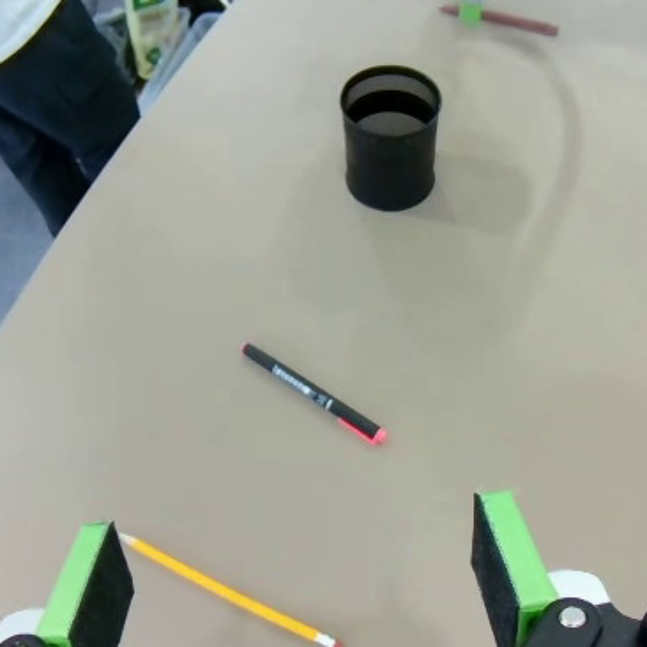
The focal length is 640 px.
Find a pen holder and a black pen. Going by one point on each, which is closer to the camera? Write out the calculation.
Pen holder: pixel (389, 103), depth ≈ 52.8 cm
Black pen: pixel (350, 419), depth ≈ 47.8 cm
Depths: 47.8 < 52.8
Closer to the camera: black pen
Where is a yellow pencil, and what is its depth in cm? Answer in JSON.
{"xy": [276, 619], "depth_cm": 42.3}
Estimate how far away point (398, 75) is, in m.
0.509
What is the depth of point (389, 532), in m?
0.446
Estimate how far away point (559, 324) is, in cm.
49.6
